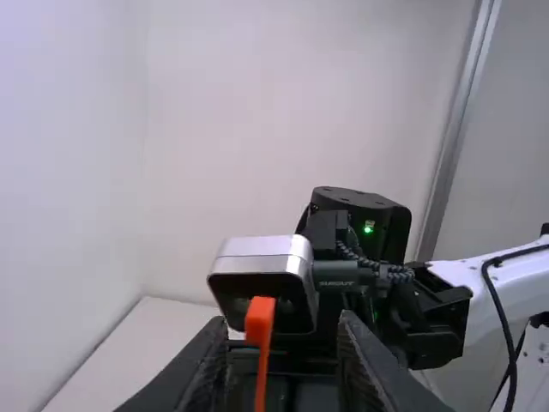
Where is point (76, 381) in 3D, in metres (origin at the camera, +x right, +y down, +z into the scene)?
(-0.421, 0.353, 0.679)

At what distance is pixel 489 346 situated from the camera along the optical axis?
3.319 feet

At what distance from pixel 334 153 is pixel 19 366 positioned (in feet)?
2.56

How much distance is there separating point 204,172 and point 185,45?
12.67 inches

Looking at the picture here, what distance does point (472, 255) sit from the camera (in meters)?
0.91

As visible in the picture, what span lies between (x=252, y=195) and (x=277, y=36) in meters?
0.41

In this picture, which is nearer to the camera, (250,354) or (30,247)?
(250,354)

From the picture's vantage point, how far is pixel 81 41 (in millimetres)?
622

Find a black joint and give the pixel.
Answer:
(351,207)

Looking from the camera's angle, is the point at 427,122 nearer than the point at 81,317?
No

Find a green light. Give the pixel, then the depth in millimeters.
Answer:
(369, 230), 218 millimeters

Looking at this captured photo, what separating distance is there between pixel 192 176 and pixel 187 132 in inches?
4.62

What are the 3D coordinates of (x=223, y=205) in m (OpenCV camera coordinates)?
(-0.163, -0.010, 0.934)

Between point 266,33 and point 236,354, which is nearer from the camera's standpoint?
point 236,354

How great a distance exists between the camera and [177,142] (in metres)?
0.90

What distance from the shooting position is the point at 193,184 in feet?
3.03

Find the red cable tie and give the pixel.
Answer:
(260, 319)

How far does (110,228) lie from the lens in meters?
0.80

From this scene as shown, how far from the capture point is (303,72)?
0.83 m

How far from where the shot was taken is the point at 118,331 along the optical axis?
84.3 centimetres
